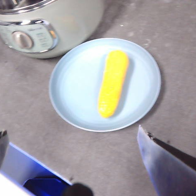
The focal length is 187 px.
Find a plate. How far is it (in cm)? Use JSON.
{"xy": [71, 87], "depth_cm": 37.4}
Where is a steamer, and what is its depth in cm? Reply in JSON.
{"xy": [42, 25], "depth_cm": 32.5}
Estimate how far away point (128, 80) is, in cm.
35.1
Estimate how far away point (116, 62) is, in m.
0.333
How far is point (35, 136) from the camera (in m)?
0.119
